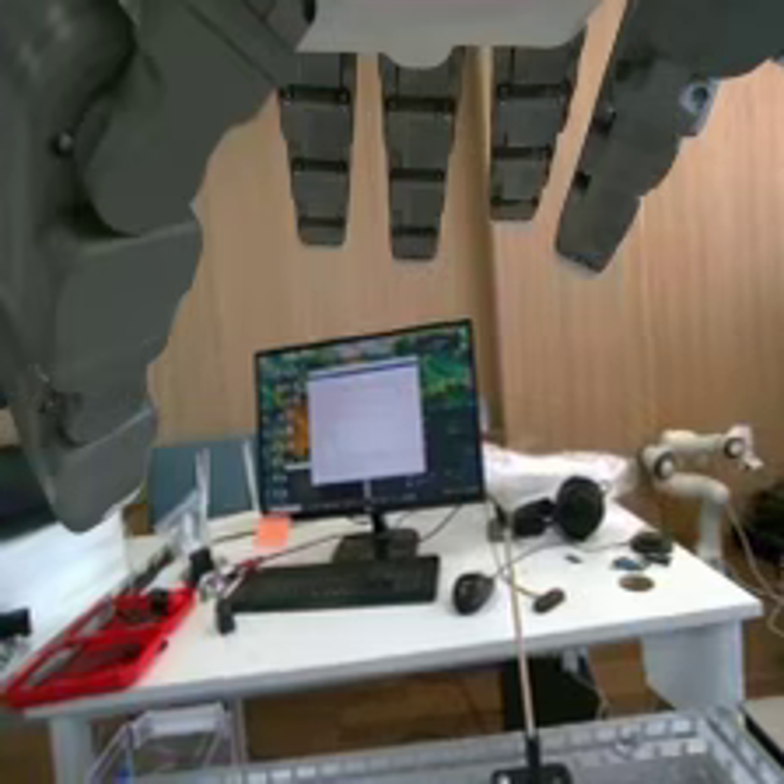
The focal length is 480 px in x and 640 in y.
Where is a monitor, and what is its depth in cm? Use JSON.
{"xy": [369, 421], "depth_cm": 112.2}
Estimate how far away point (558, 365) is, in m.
2.499
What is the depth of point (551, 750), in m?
0.450
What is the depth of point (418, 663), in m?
0.748
